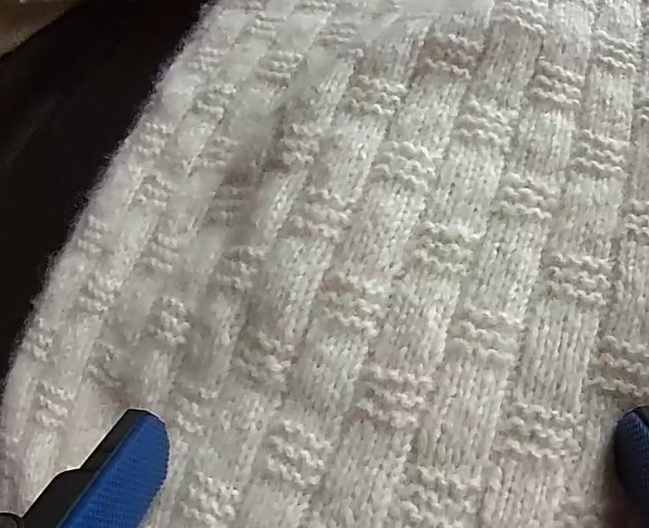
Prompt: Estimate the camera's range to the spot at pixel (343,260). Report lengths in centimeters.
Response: About 12.2 cm.

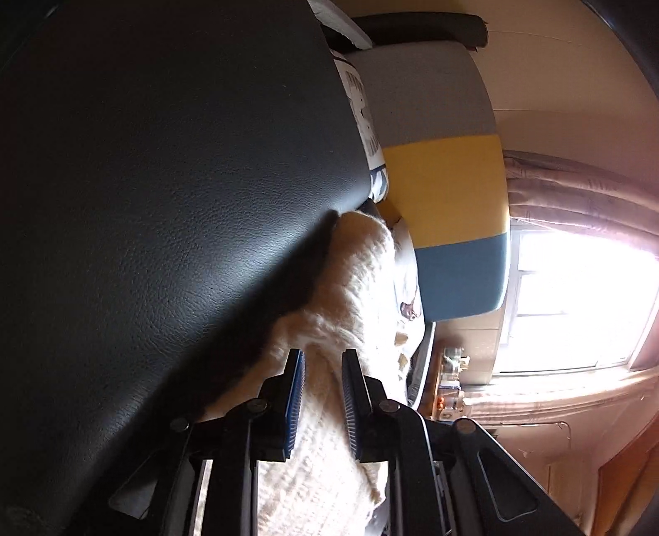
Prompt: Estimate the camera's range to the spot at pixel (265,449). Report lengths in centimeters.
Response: About 6.3 cm.

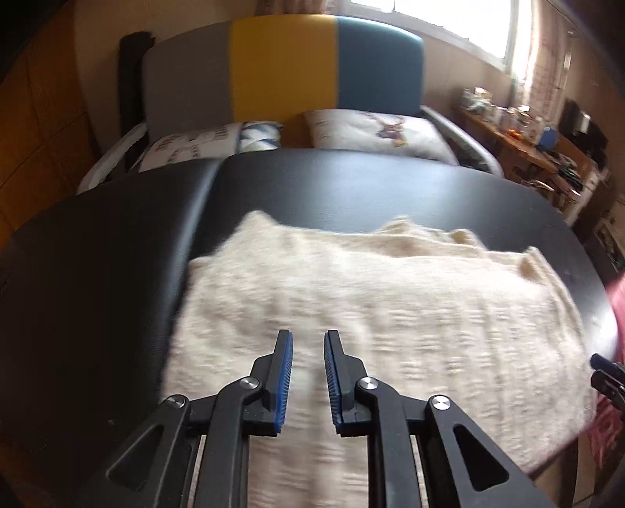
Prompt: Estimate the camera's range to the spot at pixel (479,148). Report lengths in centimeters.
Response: About 55.5 cm.

